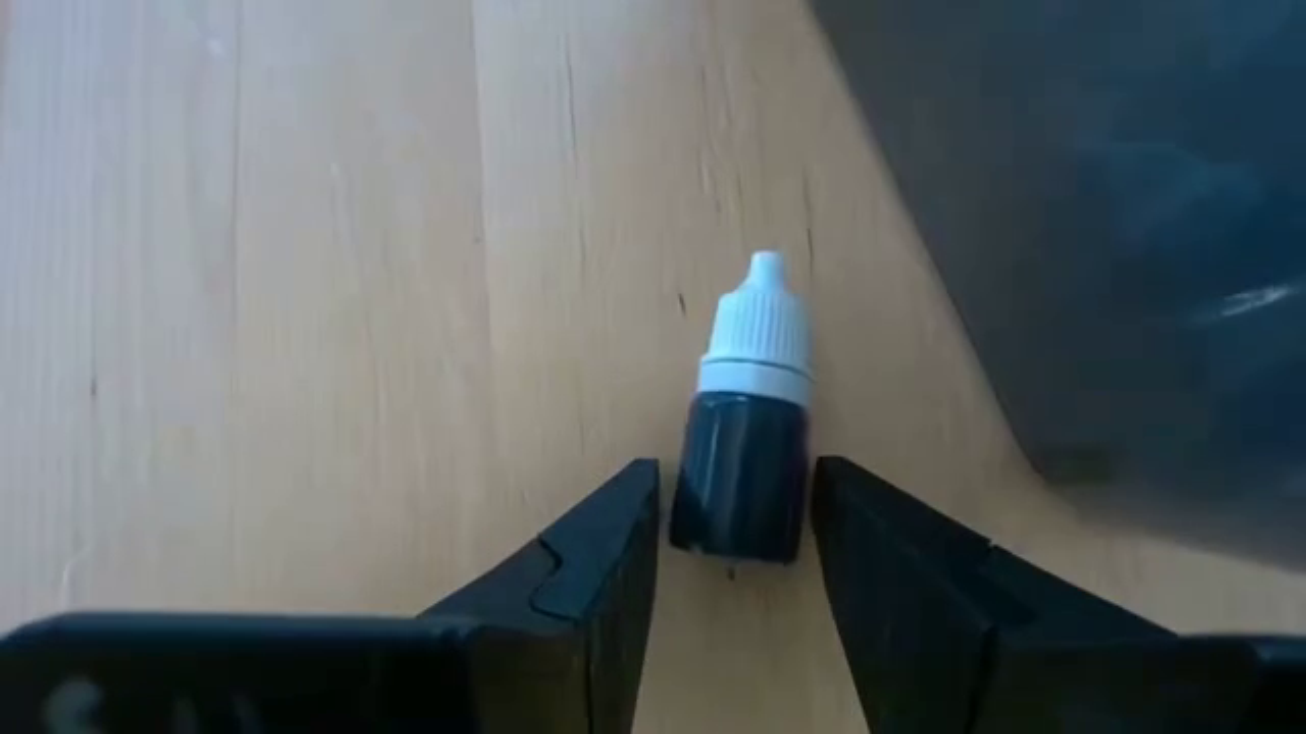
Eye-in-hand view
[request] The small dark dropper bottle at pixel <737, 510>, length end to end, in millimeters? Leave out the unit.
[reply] 48
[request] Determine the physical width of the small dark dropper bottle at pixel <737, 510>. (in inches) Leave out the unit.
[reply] 0.6
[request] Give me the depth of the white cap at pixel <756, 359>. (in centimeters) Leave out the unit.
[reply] 9.5
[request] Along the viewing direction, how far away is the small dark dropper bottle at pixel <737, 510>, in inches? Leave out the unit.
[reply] 3.6
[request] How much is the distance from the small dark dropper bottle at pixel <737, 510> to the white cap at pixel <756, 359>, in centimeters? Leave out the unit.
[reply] 2.2
